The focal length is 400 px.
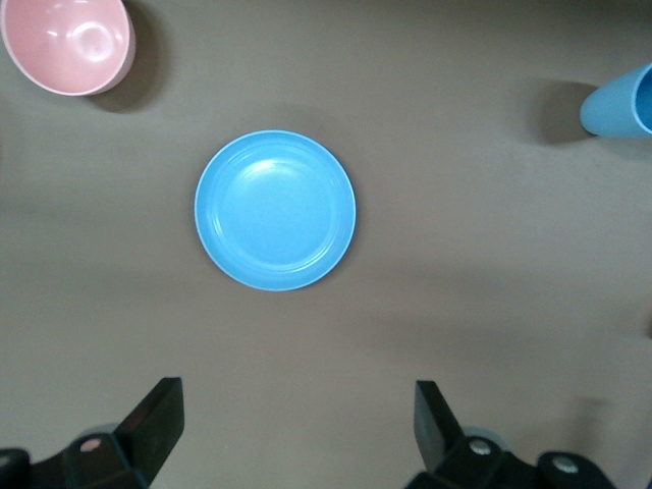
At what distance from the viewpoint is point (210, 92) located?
0.483 meters

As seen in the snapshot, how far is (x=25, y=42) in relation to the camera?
44.0cm

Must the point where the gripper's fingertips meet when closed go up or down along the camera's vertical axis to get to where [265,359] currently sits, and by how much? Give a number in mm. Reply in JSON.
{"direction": "down", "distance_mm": 97}

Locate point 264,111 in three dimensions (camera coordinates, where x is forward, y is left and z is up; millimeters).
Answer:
(487, 80, 167)

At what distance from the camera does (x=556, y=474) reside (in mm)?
93

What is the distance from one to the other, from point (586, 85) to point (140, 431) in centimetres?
58.1

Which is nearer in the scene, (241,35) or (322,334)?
(241,35)

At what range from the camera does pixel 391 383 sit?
1.809ft

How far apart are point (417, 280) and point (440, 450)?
42.0 centimetres

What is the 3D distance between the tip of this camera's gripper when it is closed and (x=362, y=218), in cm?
36.4

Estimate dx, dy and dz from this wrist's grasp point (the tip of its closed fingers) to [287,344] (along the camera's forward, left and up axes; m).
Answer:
(0.377, 0.045, -0.076)

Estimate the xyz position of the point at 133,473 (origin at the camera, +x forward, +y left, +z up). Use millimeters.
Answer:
(90, 45, -52)

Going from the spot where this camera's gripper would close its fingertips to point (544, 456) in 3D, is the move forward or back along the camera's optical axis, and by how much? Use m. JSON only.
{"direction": "back", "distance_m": 0.064}

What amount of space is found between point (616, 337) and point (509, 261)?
19.2cm

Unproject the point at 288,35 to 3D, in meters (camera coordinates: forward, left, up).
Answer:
(0.471, 0.048, 0.254)

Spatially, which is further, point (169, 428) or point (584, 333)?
point (584, 333)

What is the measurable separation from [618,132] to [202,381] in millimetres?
609

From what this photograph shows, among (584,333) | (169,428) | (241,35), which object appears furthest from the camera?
(584,333)

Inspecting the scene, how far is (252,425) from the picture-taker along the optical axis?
0.563 meters

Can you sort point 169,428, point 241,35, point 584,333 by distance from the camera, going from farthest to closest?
point 584,333, point 241,35, point 169,428

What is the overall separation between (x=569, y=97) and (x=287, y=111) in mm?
350

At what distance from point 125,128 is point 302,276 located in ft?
0.948

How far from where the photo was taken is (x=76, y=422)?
1.847 ft

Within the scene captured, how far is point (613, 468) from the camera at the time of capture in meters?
0.576

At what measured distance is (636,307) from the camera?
0.532 metres

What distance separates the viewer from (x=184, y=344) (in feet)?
1.776
